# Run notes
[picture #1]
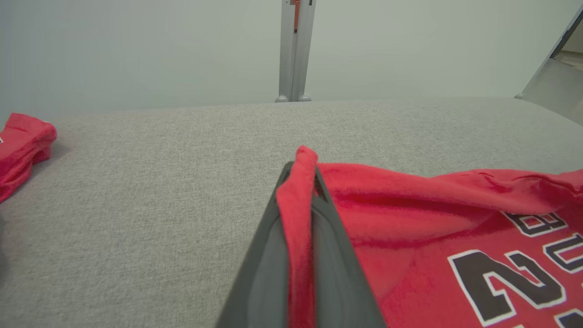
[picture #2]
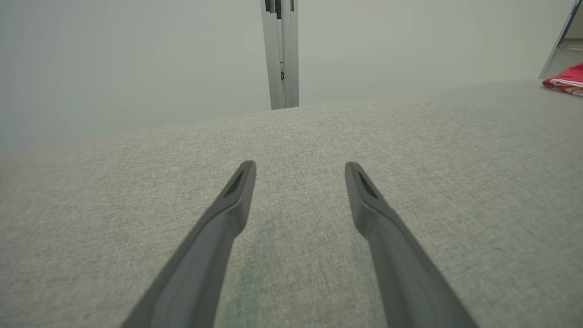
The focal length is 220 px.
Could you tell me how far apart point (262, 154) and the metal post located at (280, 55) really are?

That's roughly 42.5 centimetres.

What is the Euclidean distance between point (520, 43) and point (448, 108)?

~77.8 centimetres

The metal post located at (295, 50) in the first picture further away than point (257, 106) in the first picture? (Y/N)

Y

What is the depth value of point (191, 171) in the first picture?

Depth: 20.2 centimetres.

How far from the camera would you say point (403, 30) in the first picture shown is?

It's 59.3 centimetres away.

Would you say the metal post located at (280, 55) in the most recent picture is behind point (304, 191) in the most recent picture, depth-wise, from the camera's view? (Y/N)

Y

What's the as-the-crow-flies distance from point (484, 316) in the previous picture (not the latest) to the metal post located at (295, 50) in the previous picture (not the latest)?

59.0 centimetres or so.

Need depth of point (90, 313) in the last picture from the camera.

Estimated at 8.6 centimetres.

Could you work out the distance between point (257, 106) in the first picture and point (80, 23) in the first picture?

Roughly 44.6 centimetres.

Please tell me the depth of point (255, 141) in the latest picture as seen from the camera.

19.8 centimetres or so.

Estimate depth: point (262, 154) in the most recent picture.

17.8 centimetres, roughly.

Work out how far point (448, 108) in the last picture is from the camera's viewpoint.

Looks like 24.9 centimetres.

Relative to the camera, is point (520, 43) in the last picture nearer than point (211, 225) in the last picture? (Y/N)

N

